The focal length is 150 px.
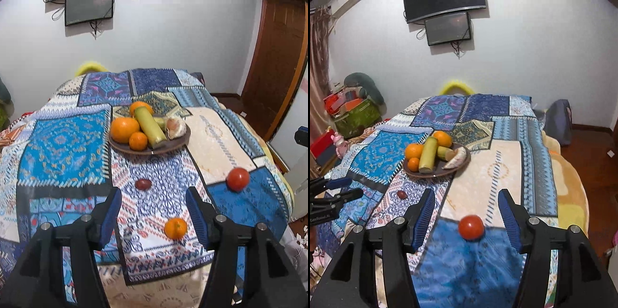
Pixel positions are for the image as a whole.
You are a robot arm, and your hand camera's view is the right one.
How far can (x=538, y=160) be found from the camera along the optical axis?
1.169 ft

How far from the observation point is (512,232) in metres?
0.07

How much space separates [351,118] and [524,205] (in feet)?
5.42

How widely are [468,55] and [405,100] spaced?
2.765 feet

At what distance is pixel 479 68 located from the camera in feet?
3.91

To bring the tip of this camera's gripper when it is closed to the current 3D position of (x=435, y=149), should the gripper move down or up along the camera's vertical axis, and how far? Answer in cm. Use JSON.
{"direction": "up", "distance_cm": 5.2}

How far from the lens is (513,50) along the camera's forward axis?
101.3 centimetres

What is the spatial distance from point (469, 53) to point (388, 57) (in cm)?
85.3

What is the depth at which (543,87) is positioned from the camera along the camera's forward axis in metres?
1.19

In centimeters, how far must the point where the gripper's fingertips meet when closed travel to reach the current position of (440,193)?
20.7

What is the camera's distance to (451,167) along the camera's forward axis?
13.98 inches

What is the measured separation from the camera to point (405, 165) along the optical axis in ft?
1.27

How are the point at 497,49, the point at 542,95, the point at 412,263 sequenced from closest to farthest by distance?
the point at 412,263
the point at 497,49
the point at 542,95

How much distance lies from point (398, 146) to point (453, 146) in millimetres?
209

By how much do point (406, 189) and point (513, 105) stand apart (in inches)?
20.44

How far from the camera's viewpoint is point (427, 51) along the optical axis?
43.85 inches

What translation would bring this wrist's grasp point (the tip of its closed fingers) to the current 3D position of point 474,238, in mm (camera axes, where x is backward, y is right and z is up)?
(-98, 16, -110)

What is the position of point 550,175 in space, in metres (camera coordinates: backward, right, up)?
(-0.319, 0.218, -0.054)

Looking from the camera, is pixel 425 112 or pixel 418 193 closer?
pixel 418 193

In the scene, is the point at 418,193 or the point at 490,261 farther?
the point at 418,193

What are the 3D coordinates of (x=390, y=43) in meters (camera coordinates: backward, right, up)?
(-1.043, -0.752, 1.144)

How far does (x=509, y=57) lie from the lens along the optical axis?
1.07m

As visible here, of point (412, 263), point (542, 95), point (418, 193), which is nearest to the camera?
point (412, 263)

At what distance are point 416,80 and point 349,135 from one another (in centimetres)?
98.8

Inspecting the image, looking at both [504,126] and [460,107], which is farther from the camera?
[460,107]

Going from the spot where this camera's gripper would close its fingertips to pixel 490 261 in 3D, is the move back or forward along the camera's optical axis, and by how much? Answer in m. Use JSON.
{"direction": "forward", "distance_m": 0.075}

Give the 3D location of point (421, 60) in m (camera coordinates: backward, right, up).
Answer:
(-1.177, -0.416, 0.919)
